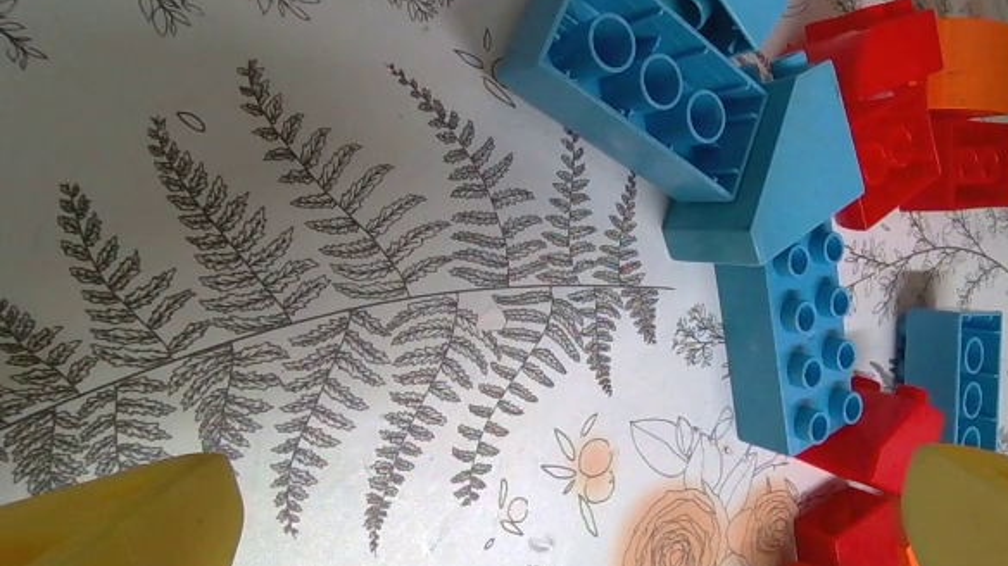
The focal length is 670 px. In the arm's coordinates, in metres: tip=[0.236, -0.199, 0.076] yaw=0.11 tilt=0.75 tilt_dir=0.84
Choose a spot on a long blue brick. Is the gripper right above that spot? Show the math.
Long blue brick: at (794, 339)
Spot straight below the gripper: (402, 399)
Error right in the image: about 0.107 m
Error up in the image: about 0.005 m
Image right, in the arm's axes = (cos(yaw), sin(yaw)) = (cos(0.11), sin(0.11)) = (0.994, 0.110)
Image up, in the arm's axes = (-sin(yaw), cos(yaw)) = (-0.110, 0.994)
Move = error right * image right + error up * image up = 0.107 * (0.994, 0.110) + 0.005 * (-0.110, 0.994) = (0.106, 0.017) m
New position = tip + move = (0.236, -0.199) + (0.106, 0.017) = (0.342, -0.182) m
Length of the move = sqrt(0.106^2 + 0.017^2) = 0.107 m
Lined up (within 0.02 m)? 0.107 >= 0.02, so no
